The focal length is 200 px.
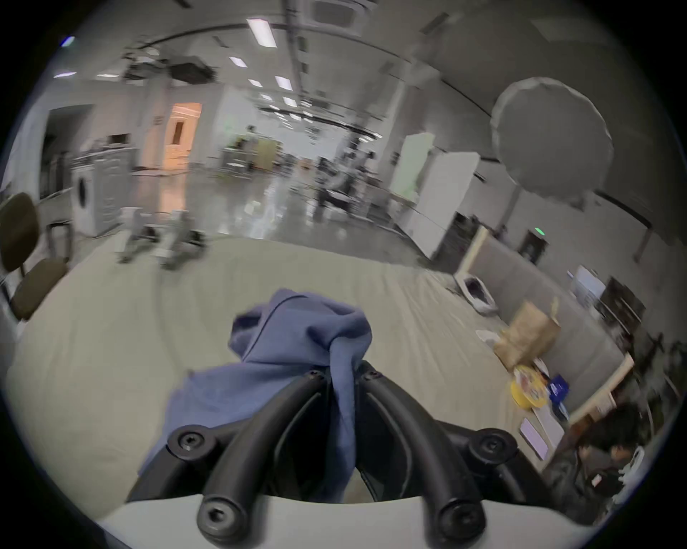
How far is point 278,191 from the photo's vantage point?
14.491ft

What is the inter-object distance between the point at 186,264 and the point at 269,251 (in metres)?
0.35

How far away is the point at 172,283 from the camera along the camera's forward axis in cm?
47.5

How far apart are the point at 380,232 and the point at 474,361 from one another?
3193mm

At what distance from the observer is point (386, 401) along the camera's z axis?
0.224 ft

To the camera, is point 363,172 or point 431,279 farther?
point 363,172

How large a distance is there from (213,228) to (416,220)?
327.3 centimetres

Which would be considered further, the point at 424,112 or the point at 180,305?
the point at 424,112

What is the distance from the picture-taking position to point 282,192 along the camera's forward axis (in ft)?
14.63

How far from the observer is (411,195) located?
11.673 feet

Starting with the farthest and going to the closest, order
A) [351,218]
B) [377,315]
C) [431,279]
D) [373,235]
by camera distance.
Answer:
1. [351,218]
2. [373,235]
3. [431,279]
4. [377,315]

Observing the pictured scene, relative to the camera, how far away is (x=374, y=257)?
8.050 feet

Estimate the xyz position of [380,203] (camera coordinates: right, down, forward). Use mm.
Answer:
(1027, -1973, 5290)

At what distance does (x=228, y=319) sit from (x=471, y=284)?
1.14m

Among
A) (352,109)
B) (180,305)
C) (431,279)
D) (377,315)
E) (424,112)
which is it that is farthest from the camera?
(352,109)

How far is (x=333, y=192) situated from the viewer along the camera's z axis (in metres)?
3.84

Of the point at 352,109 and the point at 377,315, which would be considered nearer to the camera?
the point at 377,315

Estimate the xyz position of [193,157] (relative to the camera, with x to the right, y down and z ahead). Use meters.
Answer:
(-4.715, -3.730, 4.523)

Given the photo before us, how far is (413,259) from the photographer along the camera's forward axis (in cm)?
284.0

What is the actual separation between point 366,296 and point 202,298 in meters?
0.54

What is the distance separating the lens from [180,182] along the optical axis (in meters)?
3.48

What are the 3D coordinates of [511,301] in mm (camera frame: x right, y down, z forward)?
(883, 137, 829)

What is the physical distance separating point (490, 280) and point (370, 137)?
6.75 m
